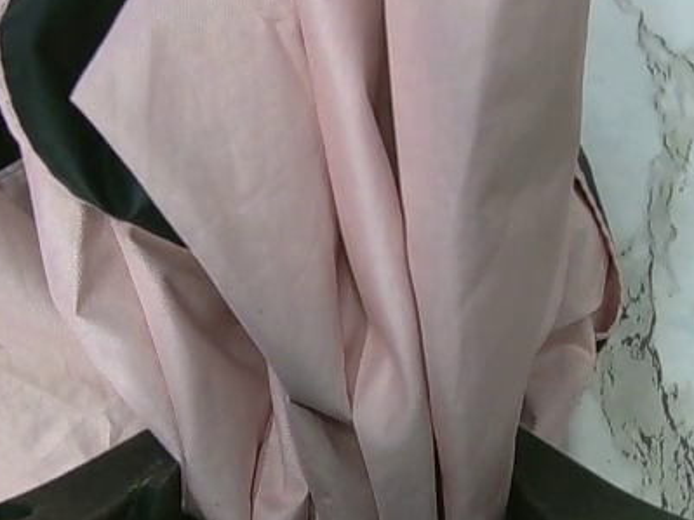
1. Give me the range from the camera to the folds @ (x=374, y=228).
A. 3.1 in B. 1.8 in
A
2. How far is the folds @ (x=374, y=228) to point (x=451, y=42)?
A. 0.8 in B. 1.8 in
A
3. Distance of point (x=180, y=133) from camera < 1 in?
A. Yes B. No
B
